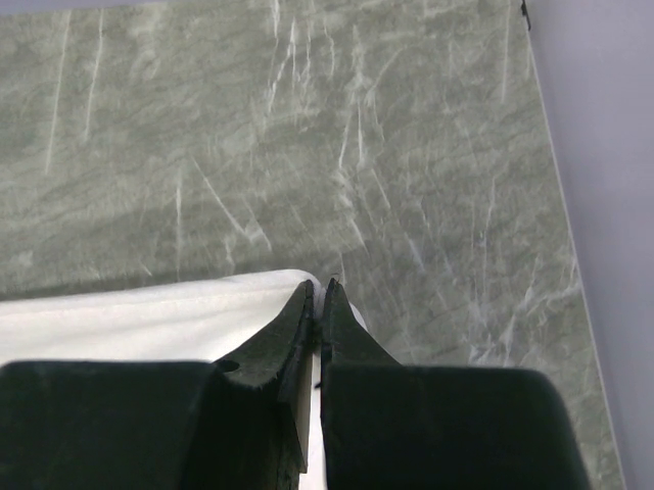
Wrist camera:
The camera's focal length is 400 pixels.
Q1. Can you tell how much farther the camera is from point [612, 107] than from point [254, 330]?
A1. Close to 3.8 centimetres.

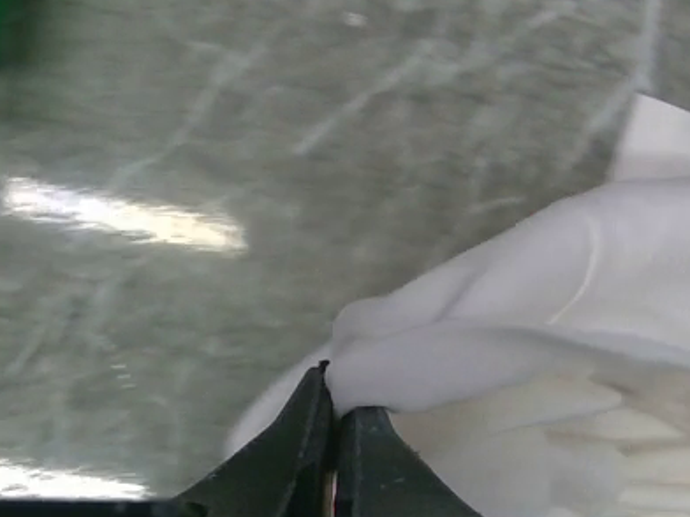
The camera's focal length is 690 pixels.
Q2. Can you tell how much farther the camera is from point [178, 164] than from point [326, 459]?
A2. Close to 20.0 centimetres.

